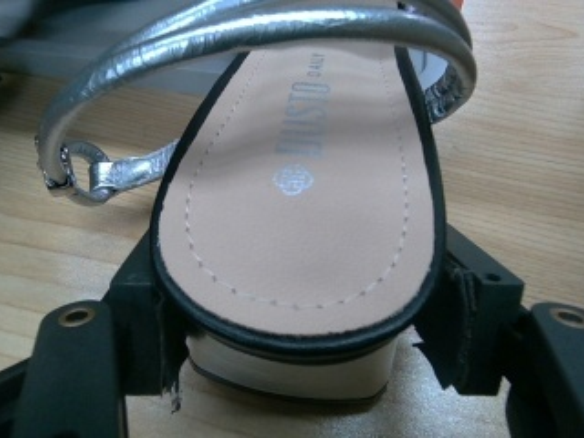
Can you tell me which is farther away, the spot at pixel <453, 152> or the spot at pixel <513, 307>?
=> spot at pixel <453, 152>
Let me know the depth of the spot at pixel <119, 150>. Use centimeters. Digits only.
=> 15.2
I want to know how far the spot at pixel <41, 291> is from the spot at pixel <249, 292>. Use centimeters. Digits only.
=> 9.4
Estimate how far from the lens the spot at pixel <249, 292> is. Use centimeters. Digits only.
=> 6.1
